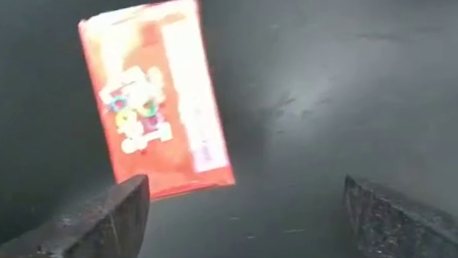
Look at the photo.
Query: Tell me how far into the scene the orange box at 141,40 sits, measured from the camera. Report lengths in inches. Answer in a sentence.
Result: The orange box at 141,40 is at a depth of 4.6 in.
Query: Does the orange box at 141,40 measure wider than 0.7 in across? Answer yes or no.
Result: Yes
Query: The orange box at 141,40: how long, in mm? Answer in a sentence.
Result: The length of the orange box at 141,40 is about 70 mm.
